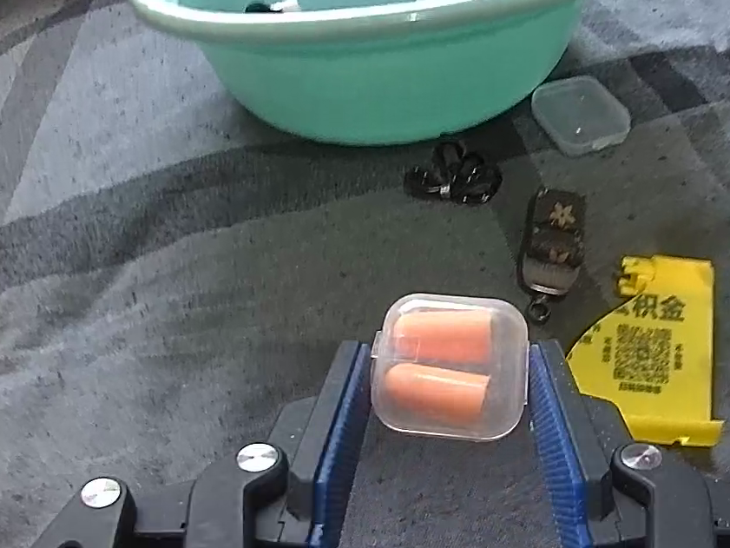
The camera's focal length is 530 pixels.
- If I add a logo on one half, which half keeps it off the yellow card at (662, 357), left or right?
A: right
B: left
- B
- To make the yellow card at (662, 357) bump the brown patterned key fob by a sideways shove, should the shove go leftward or rightward, as the camera sees it?
A: rightward
B: leftward
- B
